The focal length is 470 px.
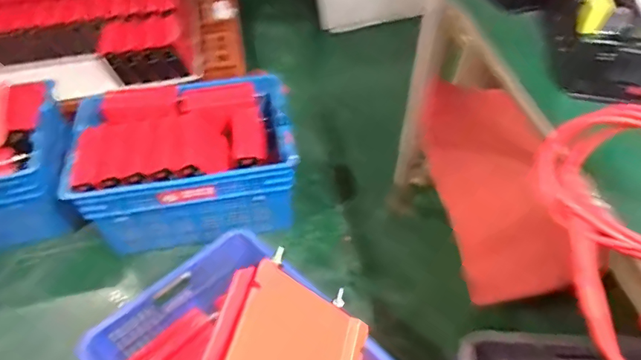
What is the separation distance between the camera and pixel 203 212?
50.80 inches

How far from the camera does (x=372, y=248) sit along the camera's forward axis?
132.9 cm

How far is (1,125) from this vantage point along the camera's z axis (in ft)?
4.30

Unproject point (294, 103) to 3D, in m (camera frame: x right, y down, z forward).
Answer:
(-0.097, -0.290, 1.755)

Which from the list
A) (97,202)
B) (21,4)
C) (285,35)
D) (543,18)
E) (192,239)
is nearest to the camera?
(543,18)

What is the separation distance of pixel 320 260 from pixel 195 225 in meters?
0.38

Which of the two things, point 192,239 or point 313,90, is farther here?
point 313,90

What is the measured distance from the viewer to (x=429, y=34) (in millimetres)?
1018

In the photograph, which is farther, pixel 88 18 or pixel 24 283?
pixel 88 18

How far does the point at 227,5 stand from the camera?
1.99 metres

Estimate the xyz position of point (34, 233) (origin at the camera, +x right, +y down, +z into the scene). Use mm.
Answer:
(-854, 159, 1390)

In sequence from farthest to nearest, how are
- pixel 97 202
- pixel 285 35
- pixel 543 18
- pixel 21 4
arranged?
pixel 285 35
pixel 21 4
pixel 97 202
pixel 543 18

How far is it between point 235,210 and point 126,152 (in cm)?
32.4

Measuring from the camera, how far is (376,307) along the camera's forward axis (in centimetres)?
126.6

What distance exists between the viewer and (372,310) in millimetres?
1266

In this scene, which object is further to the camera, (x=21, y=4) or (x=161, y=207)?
(x=21, y=4)

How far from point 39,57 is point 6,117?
1.613 feet

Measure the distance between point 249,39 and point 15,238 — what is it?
46.37 inches

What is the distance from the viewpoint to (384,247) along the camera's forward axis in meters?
1.31

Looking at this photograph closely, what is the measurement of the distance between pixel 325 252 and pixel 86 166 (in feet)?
2.30

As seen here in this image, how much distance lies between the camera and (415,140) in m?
1.20

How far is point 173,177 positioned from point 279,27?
1125 mm

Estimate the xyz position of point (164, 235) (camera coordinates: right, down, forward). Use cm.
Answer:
(-44.1, 15.7, 131.8)
